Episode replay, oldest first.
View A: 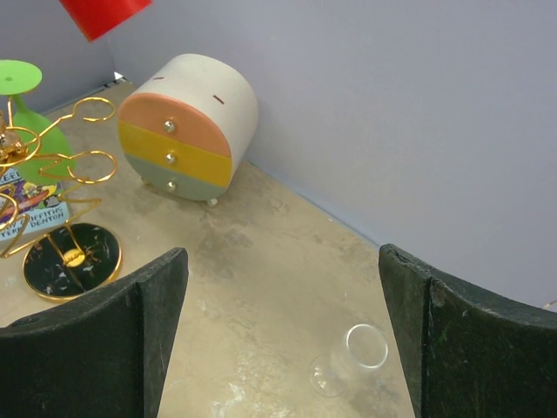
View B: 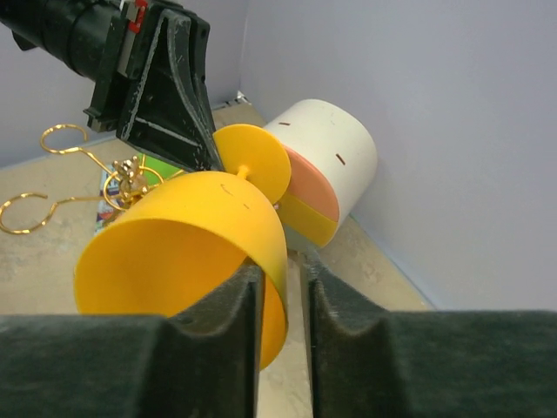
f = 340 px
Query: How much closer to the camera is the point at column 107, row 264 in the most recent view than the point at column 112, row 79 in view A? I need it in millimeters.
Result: 848 millimetres
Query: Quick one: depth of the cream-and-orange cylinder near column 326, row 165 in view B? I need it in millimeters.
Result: 540 millimetres
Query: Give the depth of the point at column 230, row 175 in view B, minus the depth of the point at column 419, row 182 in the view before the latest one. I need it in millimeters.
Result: -479 millimetres
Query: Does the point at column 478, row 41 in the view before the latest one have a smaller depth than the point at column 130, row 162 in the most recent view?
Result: Nope
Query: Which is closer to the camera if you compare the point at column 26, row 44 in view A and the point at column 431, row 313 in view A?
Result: The point at column 431, row 313 in view A
